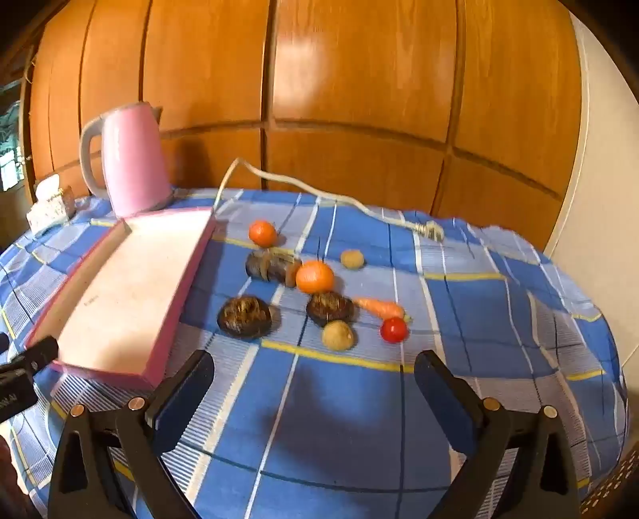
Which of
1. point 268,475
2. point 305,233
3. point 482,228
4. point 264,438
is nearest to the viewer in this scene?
point 268,475

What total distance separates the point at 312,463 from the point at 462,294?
270mm

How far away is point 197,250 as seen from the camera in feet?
0.896

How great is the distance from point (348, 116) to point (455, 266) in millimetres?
342

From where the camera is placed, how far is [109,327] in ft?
0.621

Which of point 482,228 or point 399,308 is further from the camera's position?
point 482,228

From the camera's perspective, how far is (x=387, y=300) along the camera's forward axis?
0.887 ft

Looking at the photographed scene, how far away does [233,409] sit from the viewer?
0.512 feet

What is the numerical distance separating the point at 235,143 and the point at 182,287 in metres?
0.399

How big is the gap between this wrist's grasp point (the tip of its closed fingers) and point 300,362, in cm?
7.9

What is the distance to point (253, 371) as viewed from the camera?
7.31 inches

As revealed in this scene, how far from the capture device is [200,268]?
28.8cm

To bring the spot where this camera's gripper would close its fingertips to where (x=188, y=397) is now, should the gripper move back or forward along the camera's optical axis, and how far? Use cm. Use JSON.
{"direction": "back", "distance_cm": 5.1}

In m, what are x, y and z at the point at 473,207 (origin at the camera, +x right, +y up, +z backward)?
(0.358, 0.160, -0.456)

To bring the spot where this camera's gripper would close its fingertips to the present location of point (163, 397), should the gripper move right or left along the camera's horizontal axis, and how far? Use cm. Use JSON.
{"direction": "left", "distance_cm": 5.4}

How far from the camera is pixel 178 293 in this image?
0.212 m

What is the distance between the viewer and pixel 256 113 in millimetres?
422

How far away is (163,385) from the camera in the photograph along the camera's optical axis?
7.3 cm

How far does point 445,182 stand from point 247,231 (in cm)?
41.2

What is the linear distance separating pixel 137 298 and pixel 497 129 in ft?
2.240

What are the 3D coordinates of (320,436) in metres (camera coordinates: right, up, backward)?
(0.004, -0.110, -0.147)

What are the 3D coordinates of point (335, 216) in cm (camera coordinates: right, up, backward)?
(3.5, 10.7, -41.3)

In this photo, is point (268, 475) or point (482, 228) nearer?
point (268, 475)

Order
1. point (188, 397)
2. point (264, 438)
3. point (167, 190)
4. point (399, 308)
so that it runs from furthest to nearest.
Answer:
1. point (167, 190)
2. point (399, 308)
3. point (264, 438)
4. point (188, 397)

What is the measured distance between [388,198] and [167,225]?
434 mm

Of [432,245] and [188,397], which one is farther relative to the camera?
[432,245]

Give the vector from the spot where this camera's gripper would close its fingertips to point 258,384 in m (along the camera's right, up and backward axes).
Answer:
(-0.045, -0.047, -0.048)
